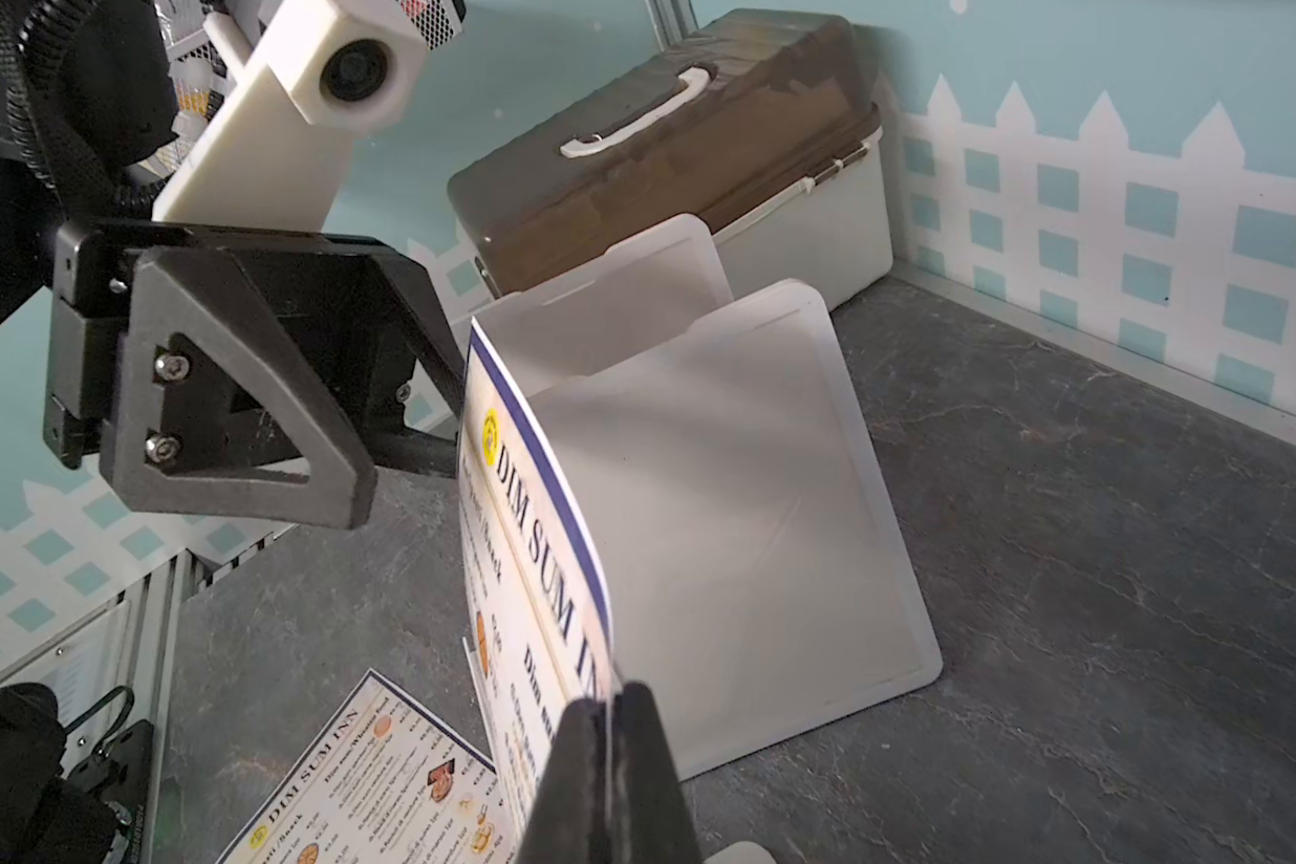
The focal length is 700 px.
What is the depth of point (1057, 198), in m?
0.493
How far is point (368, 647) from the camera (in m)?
0.554
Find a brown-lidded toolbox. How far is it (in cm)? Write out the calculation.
Pixel: (734, 129)
Endpoints: (499, 148), (878, 161)
Apparent size = √((878 − 499)² + (161 − 148)²) = 379 px
Actual size ≈ 30.8 cm
Distance from the camera = focal length × actual size ÷ apparent size = 700 × 30.8 ÷ 379 = 56.9 cm
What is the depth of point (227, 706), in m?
0.569
